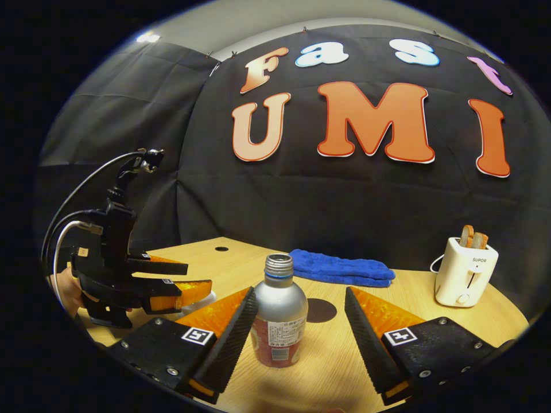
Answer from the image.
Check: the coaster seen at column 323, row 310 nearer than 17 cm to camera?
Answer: Nope.
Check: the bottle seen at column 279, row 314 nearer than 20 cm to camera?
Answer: Yep.
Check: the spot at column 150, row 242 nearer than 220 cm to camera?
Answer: Yep.
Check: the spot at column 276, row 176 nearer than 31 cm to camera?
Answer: Nope.
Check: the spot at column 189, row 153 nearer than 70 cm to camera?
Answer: Nope.
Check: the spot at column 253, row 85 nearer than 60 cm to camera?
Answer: Nope.
